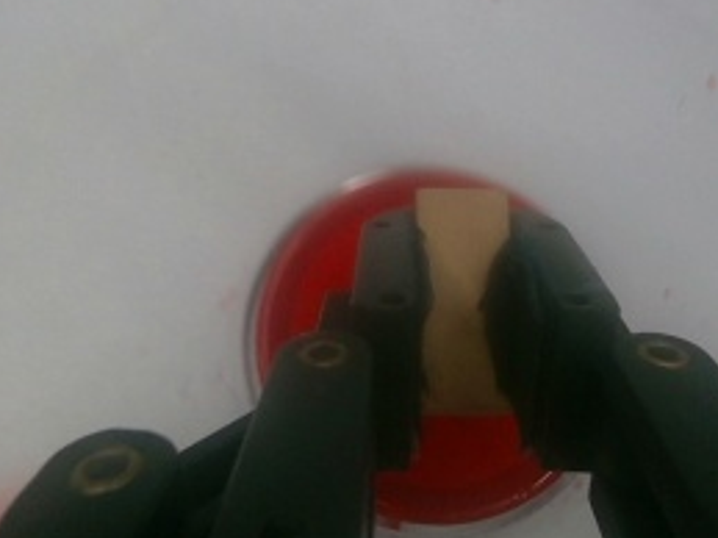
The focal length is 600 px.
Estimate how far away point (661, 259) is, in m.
0.157
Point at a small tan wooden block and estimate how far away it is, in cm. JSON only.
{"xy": [461, 212], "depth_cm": 10.2}
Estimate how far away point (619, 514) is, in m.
0.071
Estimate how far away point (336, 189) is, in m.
0.153
